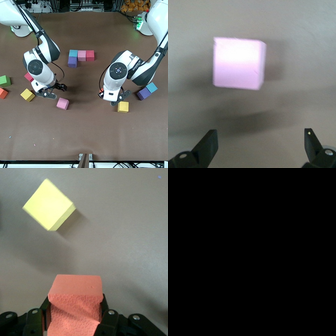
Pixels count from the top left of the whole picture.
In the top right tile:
### Shift needed to aim at the pink block at column 238, row 63, excluding any forward motion? Tell me briefly.
31 millimetres to the left and 73 millimetres up.

### How much more forward travel do the fingers need to be level with the pink block at column 238, row 63? Answer in a sentence.
I'd say 35 millimetres.

